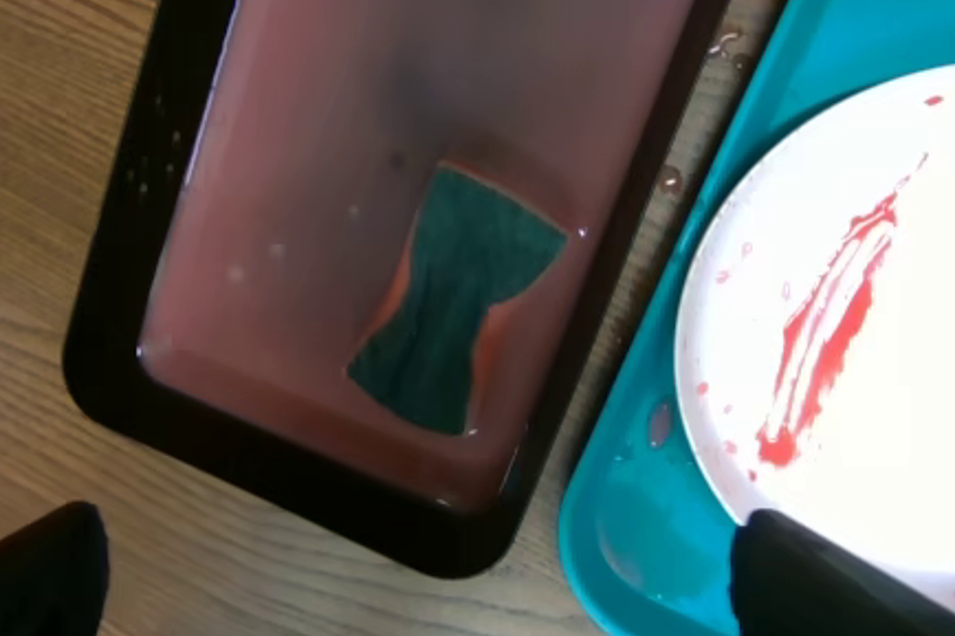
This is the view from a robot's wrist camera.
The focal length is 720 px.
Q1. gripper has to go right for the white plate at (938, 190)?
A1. Yes.

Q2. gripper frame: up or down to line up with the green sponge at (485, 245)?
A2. Down.

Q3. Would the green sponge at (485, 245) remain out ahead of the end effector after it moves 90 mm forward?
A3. Yes.

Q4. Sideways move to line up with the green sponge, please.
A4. Right: 23 mm.

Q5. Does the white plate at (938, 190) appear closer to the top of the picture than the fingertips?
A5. Yes.

